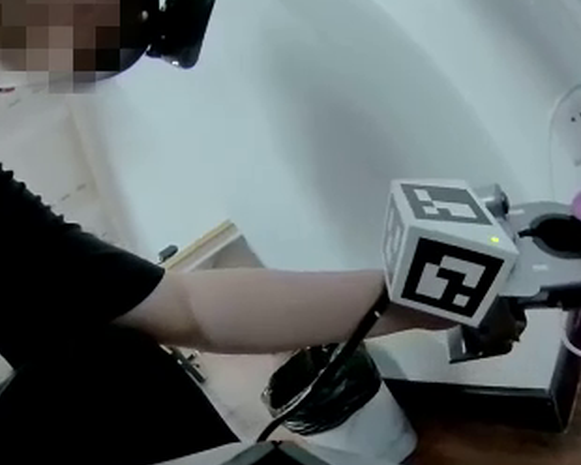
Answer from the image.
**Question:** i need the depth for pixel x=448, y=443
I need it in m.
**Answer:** around 0.415 m

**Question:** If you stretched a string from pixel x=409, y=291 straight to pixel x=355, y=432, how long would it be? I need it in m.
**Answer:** around 0.421 m

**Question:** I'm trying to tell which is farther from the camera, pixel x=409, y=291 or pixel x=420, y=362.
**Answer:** pixel x=420, y=362

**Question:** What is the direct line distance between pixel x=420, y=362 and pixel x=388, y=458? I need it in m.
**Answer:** around 0.210 m

